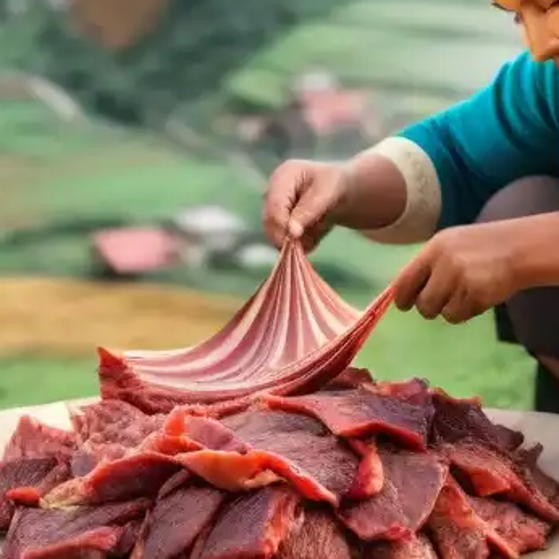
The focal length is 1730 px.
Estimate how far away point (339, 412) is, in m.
2.451
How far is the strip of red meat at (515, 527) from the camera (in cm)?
237.5
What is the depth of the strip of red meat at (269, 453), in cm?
232.4
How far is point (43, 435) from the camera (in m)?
2.635
